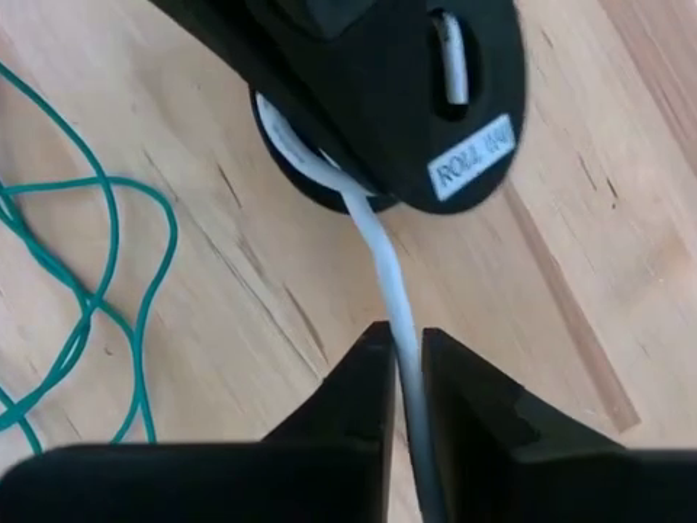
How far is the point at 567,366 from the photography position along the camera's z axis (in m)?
0.163

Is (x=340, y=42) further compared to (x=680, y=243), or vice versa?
(x=680, y=243)

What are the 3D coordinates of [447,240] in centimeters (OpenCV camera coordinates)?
(3.5, -0.7, 16.4)

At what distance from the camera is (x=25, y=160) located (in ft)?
0.549

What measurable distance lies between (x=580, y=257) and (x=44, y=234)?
0.620ft

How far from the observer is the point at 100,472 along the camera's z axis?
3.5 cm

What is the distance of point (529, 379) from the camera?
16.3 centimetres

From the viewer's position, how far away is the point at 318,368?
0.543 feet

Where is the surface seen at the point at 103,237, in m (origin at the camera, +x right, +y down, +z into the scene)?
(-0.086, -0.008, 0.167)

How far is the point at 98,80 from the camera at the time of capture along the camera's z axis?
166 mm

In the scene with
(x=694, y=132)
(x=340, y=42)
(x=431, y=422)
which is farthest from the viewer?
(x=694, y=132)

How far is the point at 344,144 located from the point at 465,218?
0.283ft

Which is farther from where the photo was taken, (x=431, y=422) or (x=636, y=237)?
(x=636, y=237)

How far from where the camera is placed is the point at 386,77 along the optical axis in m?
0.078

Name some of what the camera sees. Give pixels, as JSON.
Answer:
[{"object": "white cord", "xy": [385, 284]}]

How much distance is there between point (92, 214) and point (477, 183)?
133 millimetres

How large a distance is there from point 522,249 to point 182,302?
0.121m

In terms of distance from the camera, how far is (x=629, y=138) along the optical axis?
161mm
